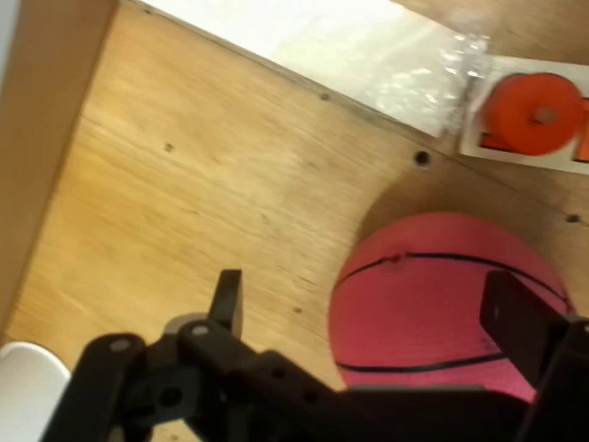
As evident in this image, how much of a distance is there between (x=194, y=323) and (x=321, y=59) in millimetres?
191

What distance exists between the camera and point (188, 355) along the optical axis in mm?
106

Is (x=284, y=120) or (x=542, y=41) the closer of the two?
(x=542, y=41)

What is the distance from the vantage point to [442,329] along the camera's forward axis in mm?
198

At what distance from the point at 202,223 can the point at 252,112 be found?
8.7 cm

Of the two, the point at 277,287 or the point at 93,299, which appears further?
the point at 93,299

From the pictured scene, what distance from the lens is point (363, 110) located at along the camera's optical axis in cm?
27.5

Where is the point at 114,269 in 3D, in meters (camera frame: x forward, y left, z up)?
(0.348, 0.141, -0.038)

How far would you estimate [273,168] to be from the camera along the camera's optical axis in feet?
0.97

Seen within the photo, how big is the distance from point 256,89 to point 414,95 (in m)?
0.10

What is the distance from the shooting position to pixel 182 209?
321mm

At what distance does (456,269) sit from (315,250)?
0.12 metres

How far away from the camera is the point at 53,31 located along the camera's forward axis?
0.25m

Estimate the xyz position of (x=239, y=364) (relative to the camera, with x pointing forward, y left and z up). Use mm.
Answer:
(94, 12, -30)

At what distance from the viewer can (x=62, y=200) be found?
34.3 cm

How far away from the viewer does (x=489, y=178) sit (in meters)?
0.27

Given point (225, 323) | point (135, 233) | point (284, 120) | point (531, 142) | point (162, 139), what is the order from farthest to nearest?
point (135, 233) > point (162, 139) > point (284, 120) > point (531, 142) > point (225, 323)

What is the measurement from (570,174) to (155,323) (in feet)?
0.99

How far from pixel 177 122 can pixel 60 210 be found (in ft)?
0.41

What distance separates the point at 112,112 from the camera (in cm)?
31.3

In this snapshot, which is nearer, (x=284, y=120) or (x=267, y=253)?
(x=284, y=120)

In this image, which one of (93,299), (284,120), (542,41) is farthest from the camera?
(93,299)

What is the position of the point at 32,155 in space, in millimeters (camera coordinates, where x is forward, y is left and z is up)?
(292, 173, 44)
